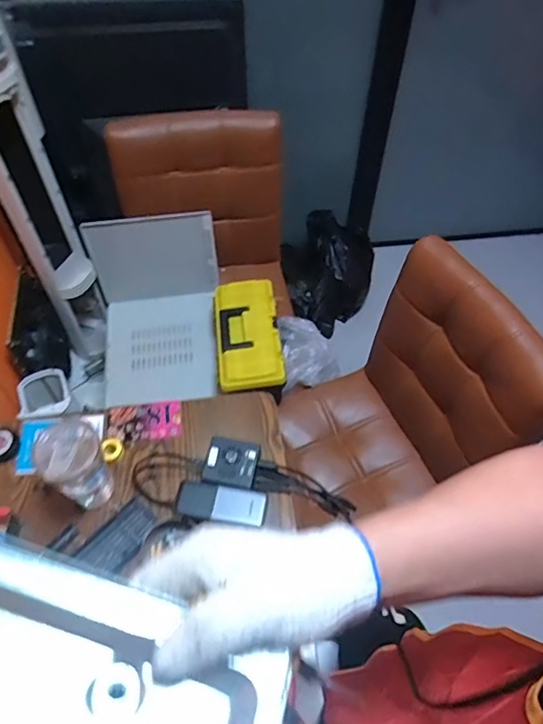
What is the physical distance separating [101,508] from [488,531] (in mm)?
596

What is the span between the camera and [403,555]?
0.334 meters

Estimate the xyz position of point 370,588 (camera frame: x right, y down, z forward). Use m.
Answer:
(0.060, 0.136, 0.314)

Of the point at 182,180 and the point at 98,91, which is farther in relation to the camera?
the point at 98,91

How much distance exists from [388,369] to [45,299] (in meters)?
1.115

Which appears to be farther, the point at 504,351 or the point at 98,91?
the point at 98,91

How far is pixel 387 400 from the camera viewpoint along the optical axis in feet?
3.907

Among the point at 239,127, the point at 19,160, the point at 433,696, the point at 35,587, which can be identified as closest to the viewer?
the point at 35,587

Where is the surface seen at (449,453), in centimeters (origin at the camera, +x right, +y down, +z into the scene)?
(35.5, 18.3, 104.4)

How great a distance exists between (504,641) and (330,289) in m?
1.441

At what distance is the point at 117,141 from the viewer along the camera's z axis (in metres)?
1.221

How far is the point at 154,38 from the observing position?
138.6 cm

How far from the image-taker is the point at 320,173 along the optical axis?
5.931 ft

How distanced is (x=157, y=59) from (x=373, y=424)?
3.746ft

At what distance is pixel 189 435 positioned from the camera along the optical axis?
2.774 ft

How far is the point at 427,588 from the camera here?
0.336 metres

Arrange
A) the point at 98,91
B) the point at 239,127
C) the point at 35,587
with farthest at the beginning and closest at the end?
the point at 98,91 > the point at 239,127 > the point at 35,587

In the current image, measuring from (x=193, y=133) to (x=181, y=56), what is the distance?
372 mm

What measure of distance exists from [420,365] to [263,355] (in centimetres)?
32.5

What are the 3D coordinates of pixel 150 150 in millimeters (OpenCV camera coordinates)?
(-285, -499, 1233)

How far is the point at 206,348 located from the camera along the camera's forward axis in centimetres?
130.9

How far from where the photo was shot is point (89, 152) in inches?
64.79

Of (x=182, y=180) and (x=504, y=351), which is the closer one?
(x=504, y=351)
